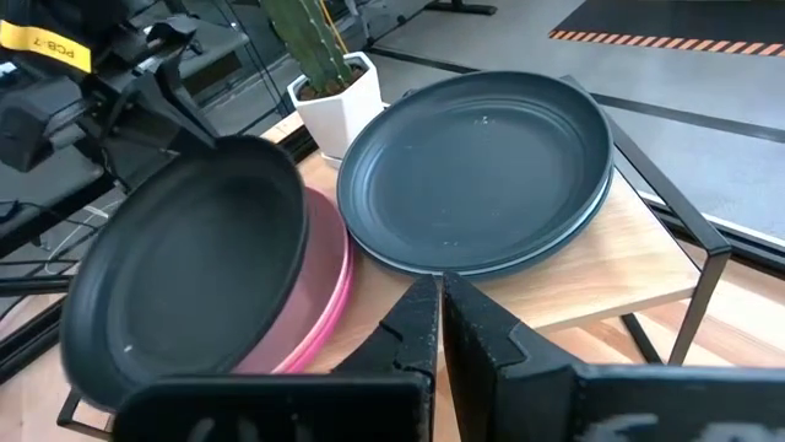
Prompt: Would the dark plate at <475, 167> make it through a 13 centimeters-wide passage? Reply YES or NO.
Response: NO

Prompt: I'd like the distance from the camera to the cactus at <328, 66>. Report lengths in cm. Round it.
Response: approximately 57 centimeters

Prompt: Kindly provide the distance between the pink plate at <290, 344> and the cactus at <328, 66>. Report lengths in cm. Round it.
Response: approximately 45 centimeters

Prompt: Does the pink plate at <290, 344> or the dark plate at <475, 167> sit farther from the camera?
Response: the dark plate

